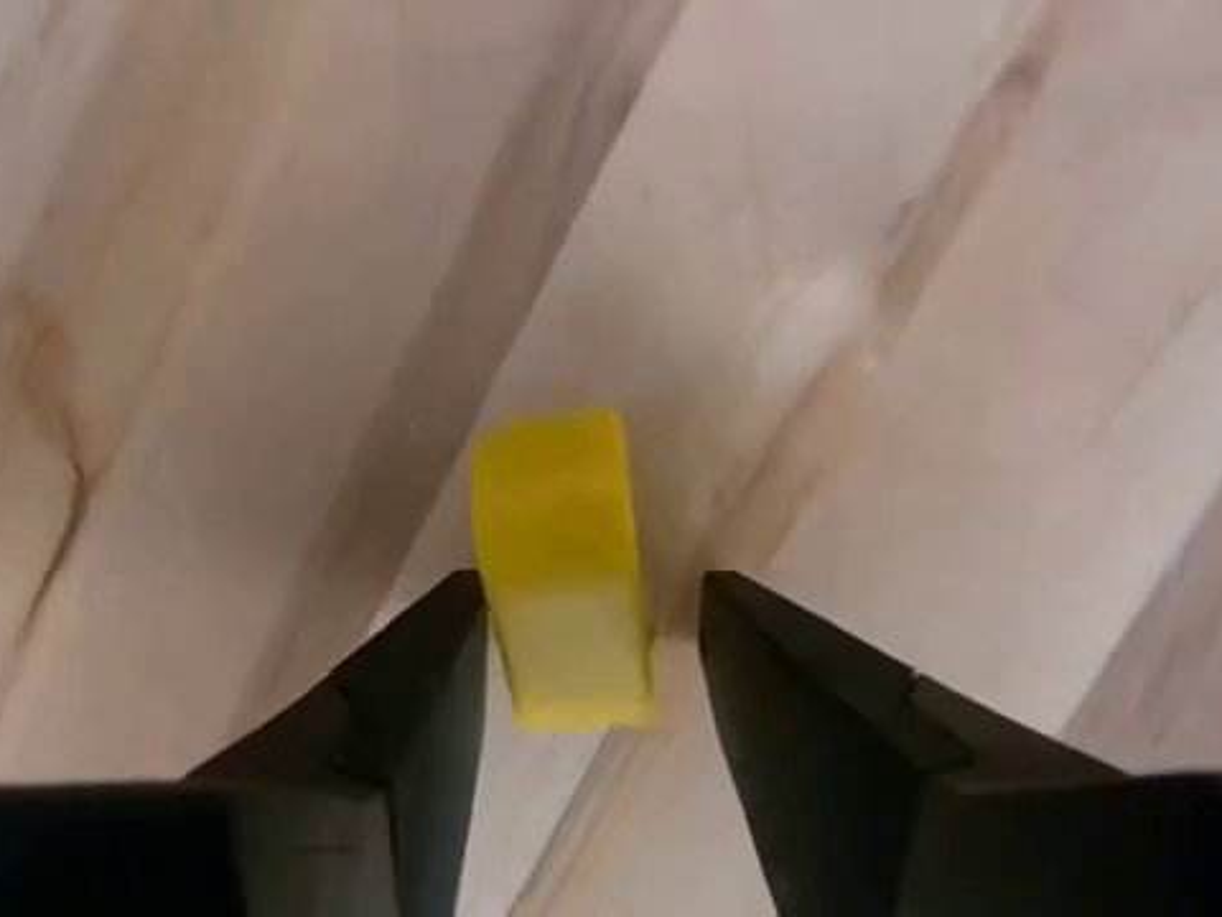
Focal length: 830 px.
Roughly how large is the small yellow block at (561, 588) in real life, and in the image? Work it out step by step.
Physical span: about 3.9 cm
Edge pixels: (540, 417), (580, 733)
Apparent span = sqrt((580 - 540)^2 + (733 - 417)^2) = 319 px
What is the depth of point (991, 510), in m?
0.106
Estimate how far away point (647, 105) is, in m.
0.106
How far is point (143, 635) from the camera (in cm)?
12.1
